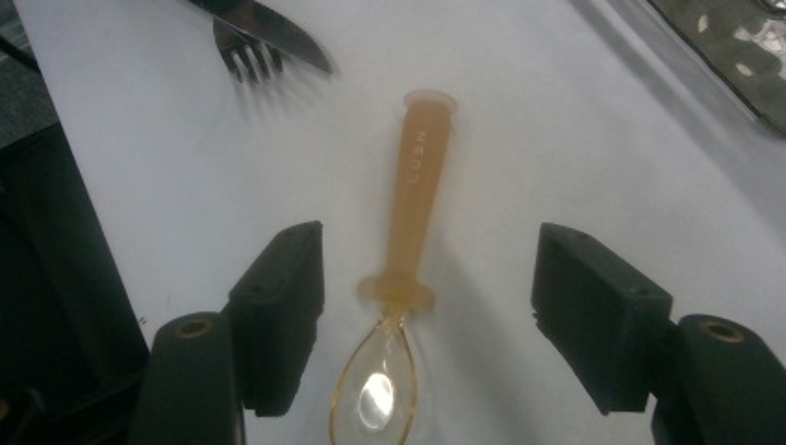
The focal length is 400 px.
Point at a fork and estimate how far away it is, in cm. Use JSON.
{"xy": [249, 56], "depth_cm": 18.0}
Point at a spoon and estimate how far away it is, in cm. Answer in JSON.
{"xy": [375, 395], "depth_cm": 14.1}
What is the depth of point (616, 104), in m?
0.161
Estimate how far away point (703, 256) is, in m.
0.144
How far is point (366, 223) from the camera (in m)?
0.157
